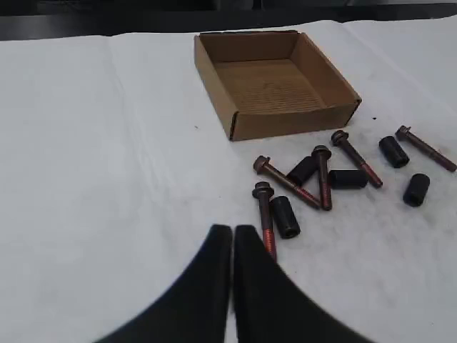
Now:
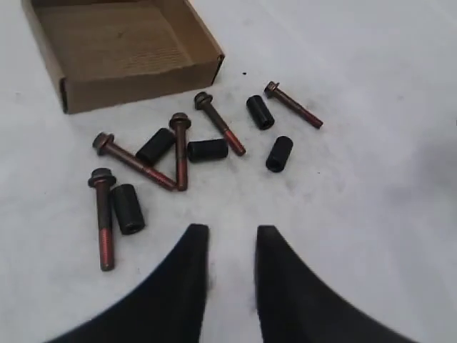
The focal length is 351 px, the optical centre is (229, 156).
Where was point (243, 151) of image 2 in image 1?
[381, 183]
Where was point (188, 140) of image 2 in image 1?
[329, 169]
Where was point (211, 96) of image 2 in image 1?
[347, 134]
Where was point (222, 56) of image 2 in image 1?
[359, 100]
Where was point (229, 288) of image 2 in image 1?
[377, 301]
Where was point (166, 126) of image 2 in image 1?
[310, 155]
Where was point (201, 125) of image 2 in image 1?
[339, 158]
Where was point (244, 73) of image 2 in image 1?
[374, 118]
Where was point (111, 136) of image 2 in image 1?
[268, 158]
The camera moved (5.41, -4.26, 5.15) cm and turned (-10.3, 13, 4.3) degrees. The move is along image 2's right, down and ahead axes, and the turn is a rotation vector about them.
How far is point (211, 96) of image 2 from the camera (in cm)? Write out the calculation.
Same point in image 1: (347, 134)
Lens distortion: small
Without the rotation = (347, 134) rotated by (10.3, -13, -4.3) degrees = (261, 66)
Disparity in x = 261 - 211 = 50 px
Pixels from centre = 261 - 229 = 32 px
Depth = (focal length * move right - pixels from centre * move ahead) / disparity = (351 * 5.41 - 32 * 5.15) / 50 = (1898.91 - 164.8) / 50 = 1734.11 / 50 = 34.7 cm
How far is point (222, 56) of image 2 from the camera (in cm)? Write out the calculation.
Same point in image 1: (359, 100)
Lens distortion: small
Without the rotation = (359, 100) rotated by (10.3, -13, -4.3) degrees = (271, 31)
Disparity in x = 271 - 222 = 49 px
Pixels from centre = 271 - 229 = 42 px
Depth = (focal length * move right - pixels from centre * move ahead) / disparity = (351 * 5.41 - 42 * 5.15) / 49 = (1898.91 - 216.3) / 49 = 1682.61 / 49 = 34.3 cm
